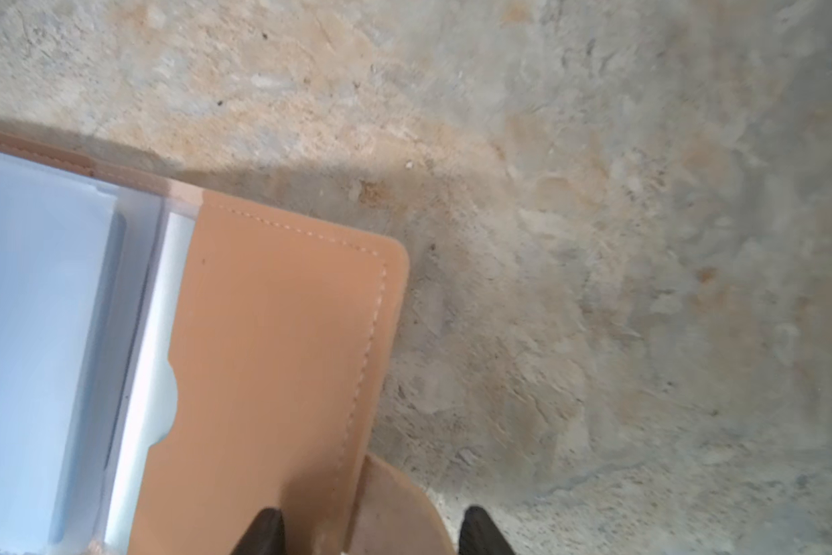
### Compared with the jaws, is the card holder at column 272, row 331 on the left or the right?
The card holder at column 272, row 331? left.

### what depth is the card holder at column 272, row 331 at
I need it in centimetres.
That's 9.9 centimeters.

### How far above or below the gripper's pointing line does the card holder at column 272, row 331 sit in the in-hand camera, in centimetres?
I'd say 3.3 centimeters up.

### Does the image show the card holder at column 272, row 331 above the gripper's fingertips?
Yes.

